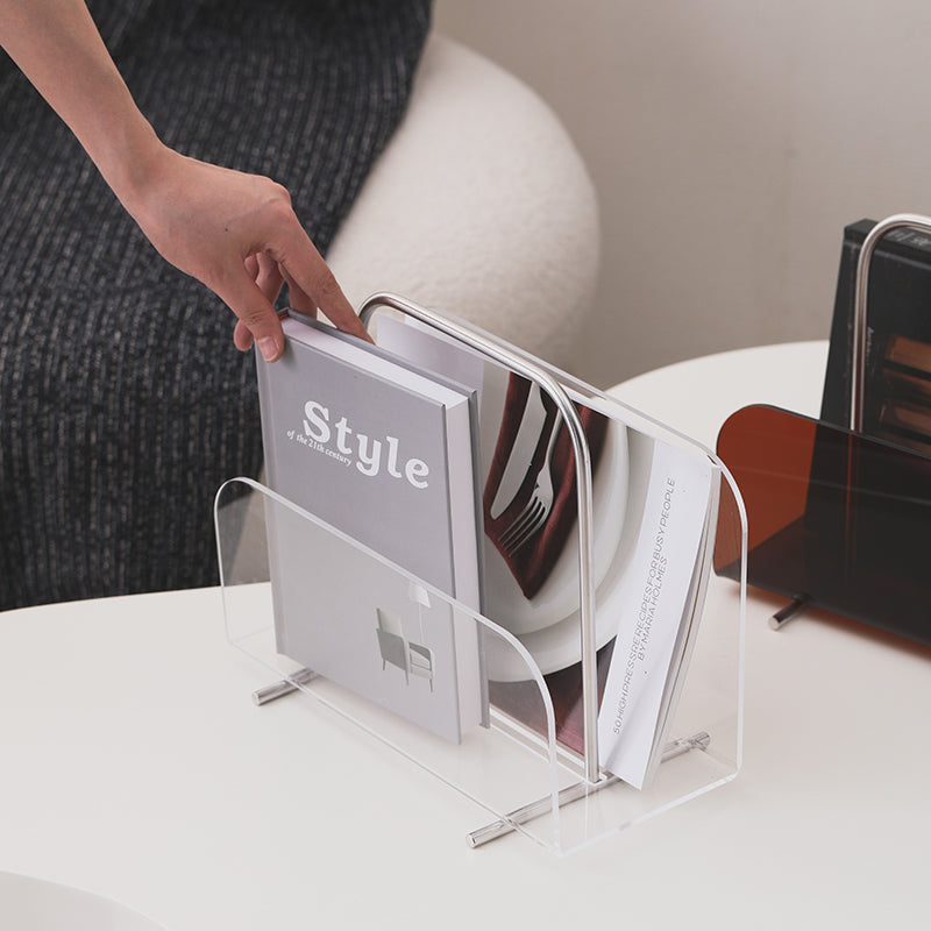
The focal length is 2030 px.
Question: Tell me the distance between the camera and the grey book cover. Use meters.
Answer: about 1.141m

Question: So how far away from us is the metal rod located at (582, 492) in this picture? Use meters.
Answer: about 1.062m

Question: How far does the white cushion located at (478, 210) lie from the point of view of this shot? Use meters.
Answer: about 2.031m

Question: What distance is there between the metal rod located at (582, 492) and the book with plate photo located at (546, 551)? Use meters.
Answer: about 0.067m

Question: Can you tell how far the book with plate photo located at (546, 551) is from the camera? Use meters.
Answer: about 1.118m

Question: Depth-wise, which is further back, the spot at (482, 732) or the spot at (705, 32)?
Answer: the spot at (705, 32)

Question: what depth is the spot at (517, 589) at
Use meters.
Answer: about 1.141m

